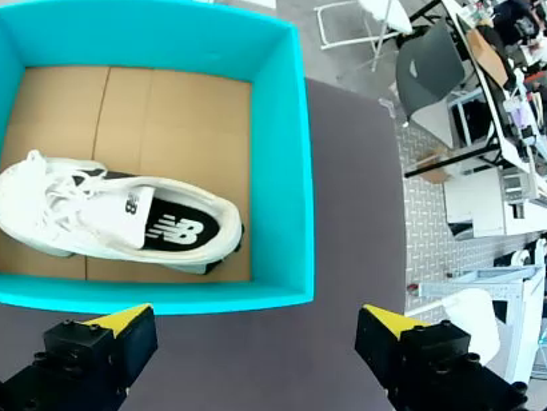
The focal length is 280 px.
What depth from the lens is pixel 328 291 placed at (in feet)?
1.34

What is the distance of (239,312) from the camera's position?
34.5 cm

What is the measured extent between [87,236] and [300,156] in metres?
0.21

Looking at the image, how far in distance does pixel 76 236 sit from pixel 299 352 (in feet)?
1.08

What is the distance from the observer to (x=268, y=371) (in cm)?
34.8

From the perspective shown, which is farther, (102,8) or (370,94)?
(370,94)

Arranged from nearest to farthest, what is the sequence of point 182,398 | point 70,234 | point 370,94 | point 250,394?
point 70,234 < point 182,398 < point 250,394 < point 370,94

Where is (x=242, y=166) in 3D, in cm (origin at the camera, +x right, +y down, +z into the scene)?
(-4.2, -5.3, 37.3)

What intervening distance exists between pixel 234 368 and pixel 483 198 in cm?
194.9

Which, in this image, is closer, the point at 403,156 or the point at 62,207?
the point at 62,207

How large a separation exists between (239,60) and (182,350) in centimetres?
38.5

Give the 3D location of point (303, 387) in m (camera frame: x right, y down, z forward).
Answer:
(0.050, 0.279, 0.366)

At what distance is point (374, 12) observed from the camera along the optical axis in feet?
4.06

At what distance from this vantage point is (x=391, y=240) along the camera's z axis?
1.595 ft

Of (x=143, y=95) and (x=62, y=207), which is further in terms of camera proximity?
(x=143, y=95)

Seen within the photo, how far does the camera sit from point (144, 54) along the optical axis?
299 millimetres

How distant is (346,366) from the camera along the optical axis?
403 millimetres

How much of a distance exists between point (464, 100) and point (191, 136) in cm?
281.4

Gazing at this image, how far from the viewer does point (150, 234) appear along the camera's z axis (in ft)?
0.88

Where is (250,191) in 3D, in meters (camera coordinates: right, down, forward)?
(-0.031, -0.019, 0.372)

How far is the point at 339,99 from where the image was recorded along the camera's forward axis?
48.6 centimetres

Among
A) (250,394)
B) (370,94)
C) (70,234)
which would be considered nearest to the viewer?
(70,234)

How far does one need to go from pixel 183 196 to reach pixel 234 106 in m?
0.17
